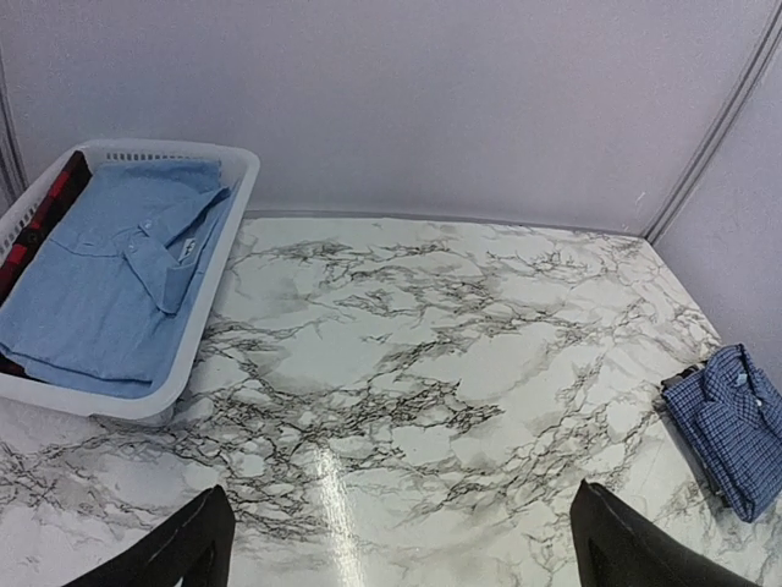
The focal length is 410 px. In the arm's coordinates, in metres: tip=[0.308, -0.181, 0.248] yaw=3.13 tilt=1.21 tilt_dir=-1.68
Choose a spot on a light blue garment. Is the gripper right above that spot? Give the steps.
Light blue garment: at (93, 318)
Going straight down, the gripper lands at: (325, 585)
Error right in the picture ≈ -0.246 m
Error up in the picture ≈ 0.179 m
Picture right, in the arm's axes = (cos(yaw), sin(yaw)) = (cos(3.13), sin(3.13)) = (-1.000, 0.012)
Picture up, in the arm's axes = (-sin(yaw), cos(yaw)) = (-0.012, -1.000)
Move = error right × picture right + error up × picture up = -0.246 × (-1.000, 0.012) + 0.179 × (-0.012, -1.000) = (0.244, -0.182) m
New position = tip + move = (0.308, -0.181) + (0.244, -0.182) = (0.552, -0.363) m
Length of the move = √(0.244² + (-0.182)²) = 0.304 m
Lined up (within 0.02 m)? 0.304 ≥ 0.02, so no
